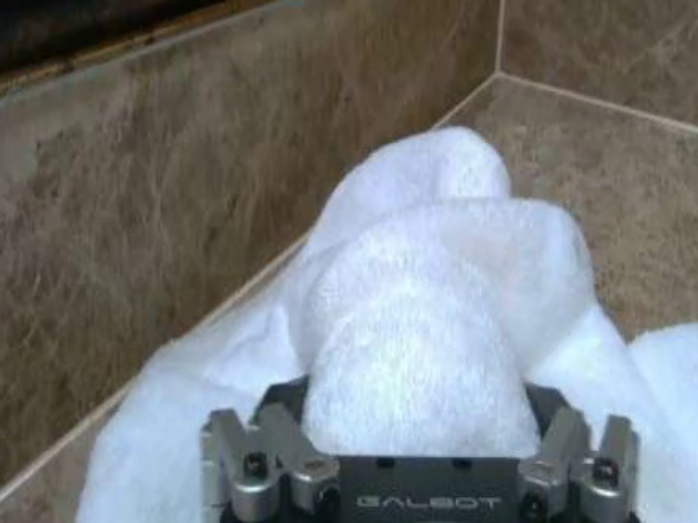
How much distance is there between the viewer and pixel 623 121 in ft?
1.540

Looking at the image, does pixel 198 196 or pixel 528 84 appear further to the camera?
pixel 528 84

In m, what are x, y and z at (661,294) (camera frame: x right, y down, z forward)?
(0.194, 0.015, 0.313)

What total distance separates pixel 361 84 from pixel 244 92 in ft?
0.351

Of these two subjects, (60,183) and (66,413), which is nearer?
(60,183)

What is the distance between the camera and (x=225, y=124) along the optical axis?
0.929 feet

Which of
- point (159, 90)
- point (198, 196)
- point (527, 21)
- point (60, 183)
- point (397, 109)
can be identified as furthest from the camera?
point (527, 21)

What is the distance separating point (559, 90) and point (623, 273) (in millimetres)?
235

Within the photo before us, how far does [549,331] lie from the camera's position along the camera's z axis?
0.200 m

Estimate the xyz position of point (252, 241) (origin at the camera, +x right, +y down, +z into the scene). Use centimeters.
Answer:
(-5.7, -0.9, 32.0)

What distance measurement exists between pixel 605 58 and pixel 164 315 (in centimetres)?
42.7

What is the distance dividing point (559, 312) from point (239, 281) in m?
0.188

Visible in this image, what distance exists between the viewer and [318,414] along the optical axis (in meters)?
0.170

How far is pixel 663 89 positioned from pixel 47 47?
0.479 metres

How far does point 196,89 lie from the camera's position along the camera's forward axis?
26.4cm

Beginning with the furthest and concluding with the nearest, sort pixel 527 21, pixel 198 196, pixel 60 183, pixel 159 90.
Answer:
pixel 527 21 → pixel 198 196 → pixel 159 90 → pixel 60 183

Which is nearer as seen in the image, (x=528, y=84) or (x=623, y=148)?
(x=623, y=148)

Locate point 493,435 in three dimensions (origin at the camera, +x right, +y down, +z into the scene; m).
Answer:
(0.044, 0.039, 0.158)

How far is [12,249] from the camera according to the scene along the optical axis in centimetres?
21.6

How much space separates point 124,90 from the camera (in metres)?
0.236

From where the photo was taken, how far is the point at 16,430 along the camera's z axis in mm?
235

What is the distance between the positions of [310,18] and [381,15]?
0.074 meters

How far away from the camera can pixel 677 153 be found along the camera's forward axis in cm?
42.7
